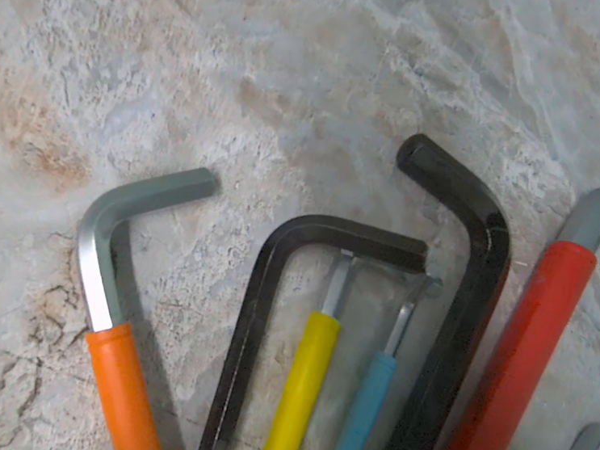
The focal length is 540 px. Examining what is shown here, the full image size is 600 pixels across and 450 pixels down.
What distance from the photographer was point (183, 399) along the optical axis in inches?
5.53

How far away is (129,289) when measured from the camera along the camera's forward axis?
0.14m

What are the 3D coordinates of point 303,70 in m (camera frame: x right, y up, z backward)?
(-0.001, 0.042, -0.167)

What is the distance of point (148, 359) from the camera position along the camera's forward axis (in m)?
0.14

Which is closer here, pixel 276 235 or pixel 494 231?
pixel 276 235

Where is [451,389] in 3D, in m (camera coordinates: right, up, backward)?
(0.042, -0.045, -0.174)

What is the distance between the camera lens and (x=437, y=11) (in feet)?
0.63

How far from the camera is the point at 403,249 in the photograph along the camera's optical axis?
16.7cm

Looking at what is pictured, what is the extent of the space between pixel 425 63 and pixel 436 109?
0.54 inches

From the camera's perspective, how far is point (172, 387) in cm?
13.9

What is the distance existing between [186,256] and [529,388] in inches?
4.30

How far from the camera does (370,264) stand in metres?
0.17

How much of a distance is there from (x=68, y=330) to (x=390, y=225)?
9.9 centimetres

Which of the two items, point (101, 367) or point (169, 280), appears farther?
point (169, 280)

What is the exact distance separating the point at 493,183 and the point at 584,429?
81 millimetres

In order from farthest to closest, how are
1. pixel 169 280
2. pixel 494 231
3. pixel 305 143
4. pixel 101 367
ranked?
pixel 494 231
pixel 305 143
pixel 169 280
pixel 101 367

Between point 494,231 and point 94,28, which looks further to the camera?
point 494,231

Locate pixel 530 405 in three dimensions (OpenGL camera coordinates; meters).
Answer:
(0.070, -0.054, -0.197)

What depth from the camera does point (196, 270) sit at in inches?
5.74

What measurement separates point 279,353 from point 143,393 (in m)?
0.04

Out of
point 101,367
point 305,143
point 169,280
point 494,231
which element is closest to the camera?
point 101,367

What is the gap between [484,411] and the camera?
6.95 inches
